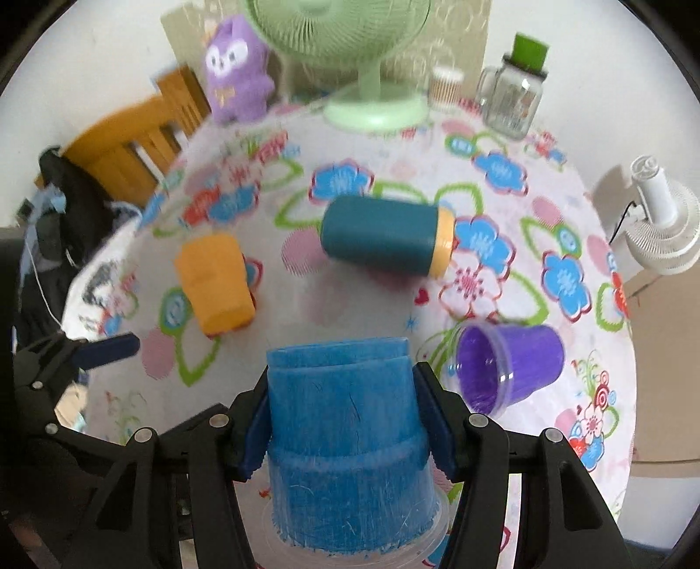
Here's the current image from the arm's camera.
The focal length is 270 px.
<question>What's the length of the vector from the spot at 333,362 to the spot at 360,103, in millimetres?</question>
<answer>420 millimetres</answer>
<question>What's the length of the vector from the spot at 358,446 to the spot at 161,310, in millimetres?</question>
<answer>292 millimetres</answer>
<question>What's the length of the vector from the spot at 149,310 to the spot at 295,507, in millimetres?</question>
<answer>300 millimetres</answer>
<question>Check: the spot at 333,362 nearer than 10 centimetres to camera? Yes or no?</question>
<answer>yes</answer>
